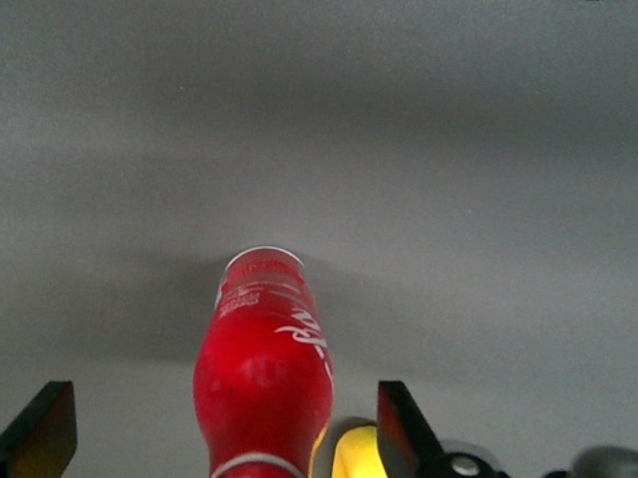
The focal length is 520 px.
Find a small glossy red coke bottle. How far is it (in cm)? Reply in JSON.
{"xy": [263, 374], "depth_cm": 15.3}
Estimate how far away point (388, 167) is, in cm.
27.9
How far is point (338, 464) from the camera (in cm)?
29.9
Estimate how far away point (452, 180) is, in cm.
27.9
